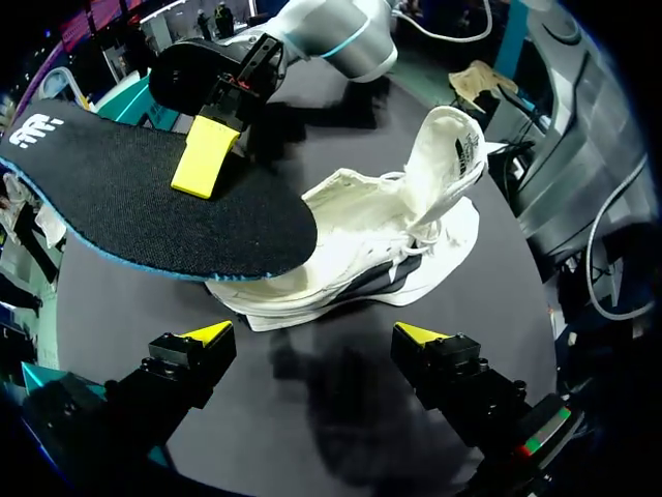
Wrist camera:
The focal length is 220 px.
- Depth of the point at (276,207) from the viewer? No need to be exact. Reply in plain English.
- The camera is separated from the point at (276,207) by 12 centimeters.
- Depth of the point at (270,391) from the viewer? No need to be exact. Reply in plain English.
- The camera is separated from the point at (270,391) by 18 centimeters.
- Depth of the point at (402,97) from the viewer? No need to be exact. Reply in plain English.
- The camera is separated from the point at (402,97) by 40 centimeters.
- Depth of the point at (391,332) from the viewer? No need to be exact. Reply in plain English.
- The camera is separated from the point at (391,332) by 21 centimeters.
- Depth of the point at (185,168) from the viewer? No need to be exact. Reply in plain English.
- The camera is separated from the point at (185,168) by 8 centimeters.
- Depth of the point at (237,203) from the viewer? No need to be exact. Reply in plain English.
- The camera is separated from the point at (237,203) by 10 centimeters.
